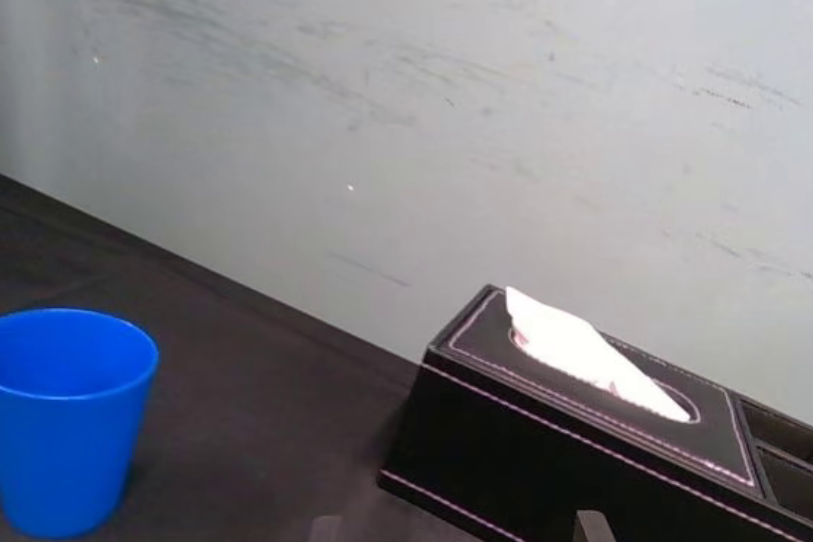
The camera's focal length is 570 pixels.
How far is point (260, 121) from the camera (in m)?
0.704
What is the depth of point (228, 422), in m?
0.333
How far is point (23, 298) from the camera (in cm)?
37.3
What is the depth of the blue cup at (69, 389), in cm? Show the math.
True size ~ 9.3 cm
Endpoints: (48, 309), (104, 521)
Apparent size = sqrt((104 - 48)**2 + (521 - 309)**2) = 219 px
Depth = focal length * true size / apparent size = 570 * 9.3 / 219 = 24.2 cm
